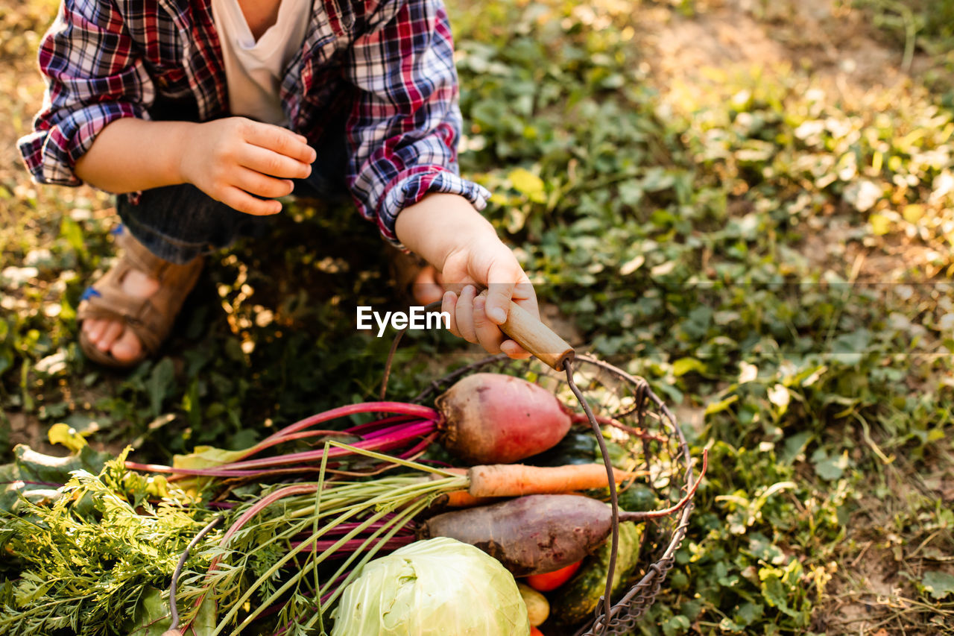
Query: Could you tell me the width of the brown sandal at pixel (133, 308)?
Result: 0.074 m wide.
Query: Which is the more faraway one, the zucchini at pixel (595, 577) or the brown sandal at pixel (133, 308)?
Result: My answer is the brown sandal.
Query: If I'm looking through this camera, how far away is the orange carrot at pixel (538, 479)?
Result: Its depth is about 0.612 m.
